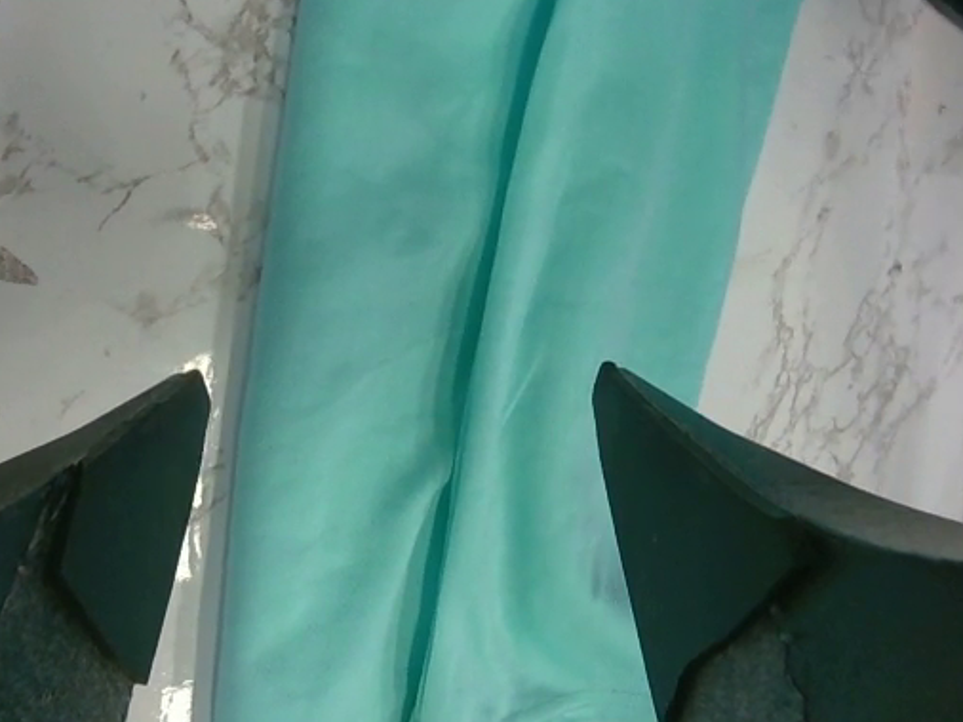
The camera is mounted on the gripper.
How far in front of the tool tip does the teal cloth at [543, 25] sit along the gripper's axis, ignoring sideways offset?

0.115 meters more.

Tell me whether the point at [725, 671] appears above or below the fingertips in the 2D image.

The point at [725, 671] appears below the fingertips in the 2D image.

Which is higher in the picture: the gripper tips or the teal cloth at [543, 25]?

In the picture, the teal cloth at [543, 25] appears higher than the gripper tips.

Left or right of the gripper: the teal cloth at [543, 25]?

Right.

